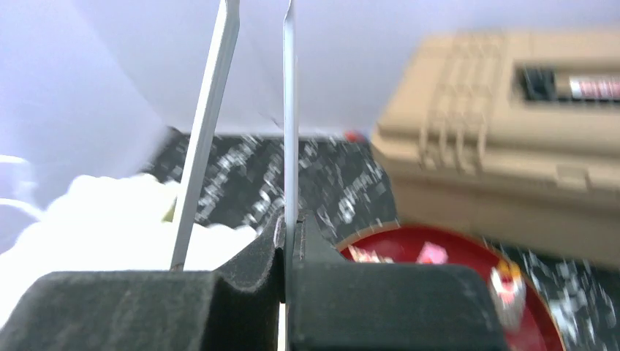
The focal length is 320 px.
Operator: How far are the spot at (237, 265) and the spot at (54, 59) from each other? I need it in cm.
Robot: Approximately 83.0 cm.
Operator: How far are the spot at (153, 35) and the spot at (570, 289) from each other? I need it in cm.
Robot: Approximately 86.4 cm.
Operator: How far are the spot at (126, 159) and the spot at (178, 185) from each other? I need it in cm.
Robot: Approximately 21.7 cm.
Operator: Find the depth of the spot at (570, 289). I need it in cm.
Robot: Approximately 38.3 cm.
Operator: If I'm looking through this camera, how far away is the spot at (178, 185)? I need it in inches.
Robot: Approximately 28.7 in.
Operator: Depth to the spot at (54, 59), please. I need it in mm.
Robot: Approximately 664 mm.
